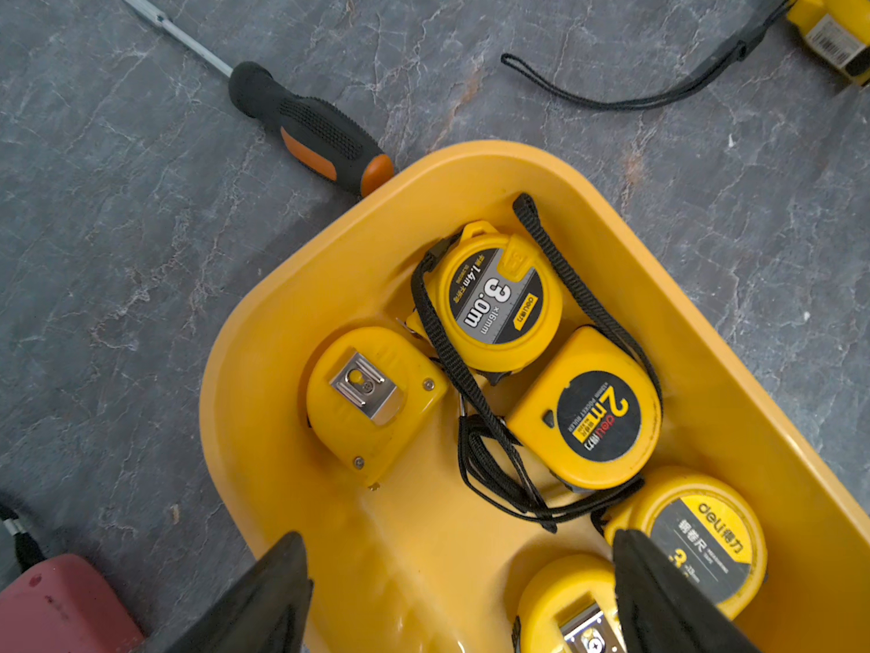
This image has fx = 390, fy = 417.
Operator: What 3D move, in the hand's own frame, puts the fingertips on the screwdriver?
Robot: 6.0cm to the left, 8.2cm up, 14.1cm forward.
